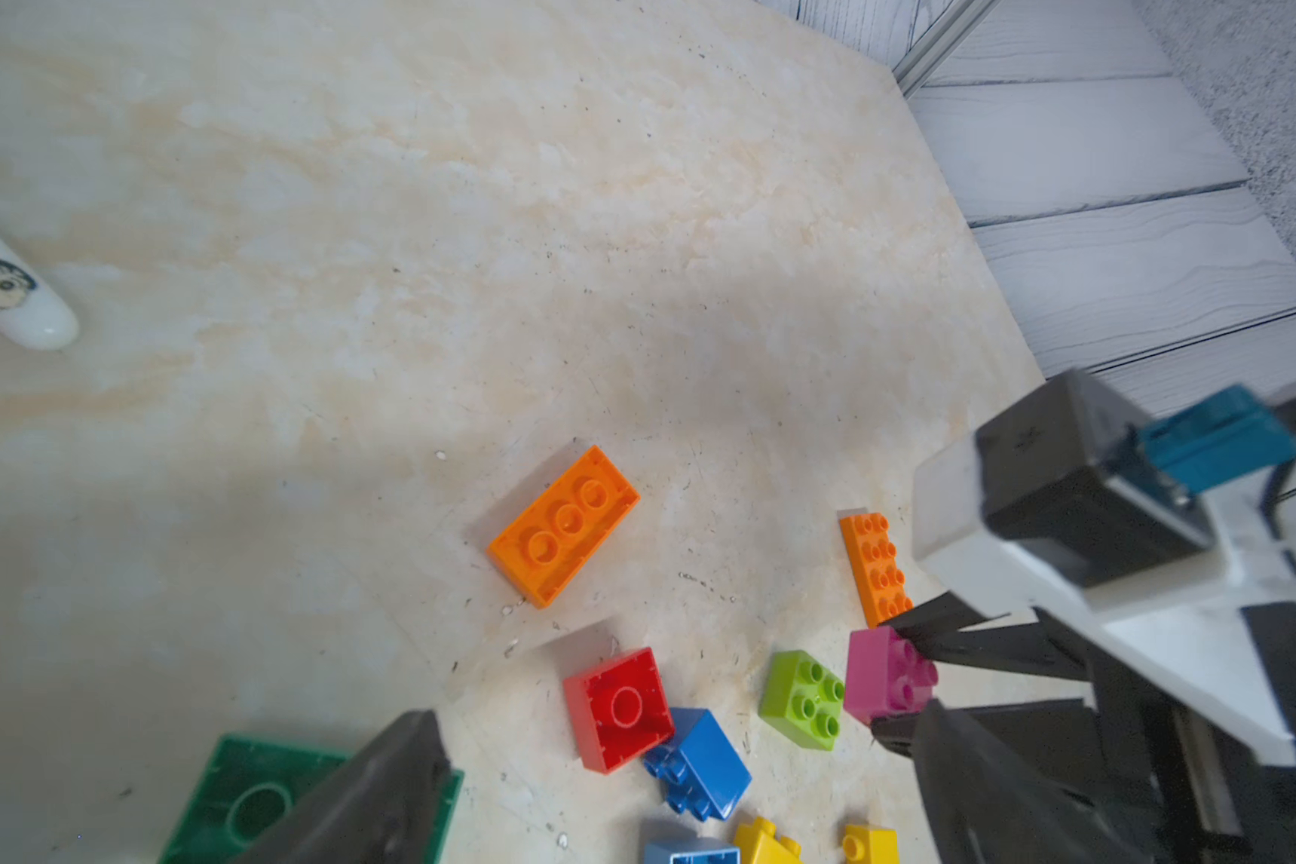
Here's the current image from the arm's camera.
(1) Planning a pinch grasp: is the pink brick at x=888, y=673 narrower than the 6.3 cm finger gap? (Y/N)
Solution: Y.
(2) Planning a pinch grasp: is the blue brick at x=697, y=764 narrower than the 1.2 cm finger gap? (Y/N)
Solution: N.
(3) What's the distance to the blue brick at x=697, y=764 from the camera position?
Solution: About 18.5 cm from the camera.
